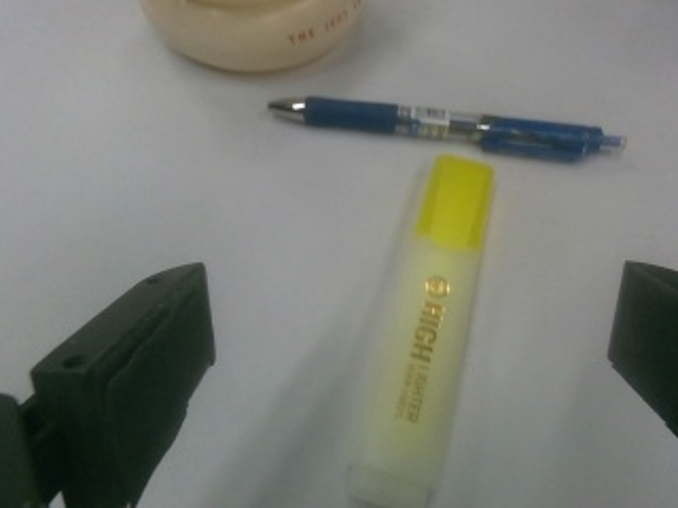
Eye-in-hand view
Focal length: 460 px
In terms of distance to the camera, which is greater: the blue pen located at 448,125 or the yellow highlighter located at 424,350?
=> The blue pen is further.
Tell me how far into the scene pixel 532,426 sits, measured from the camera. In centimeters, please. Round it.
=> It's about 14 cm away.
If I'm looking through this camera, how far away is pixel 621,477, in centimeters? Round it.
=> Estimated at 13 cm.
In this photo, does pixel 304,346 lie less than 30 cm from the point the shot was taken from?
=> yes
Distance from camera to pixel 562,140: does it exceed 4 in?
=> yes
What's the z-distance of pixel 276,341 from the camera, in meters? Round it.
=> About 0.15 m.
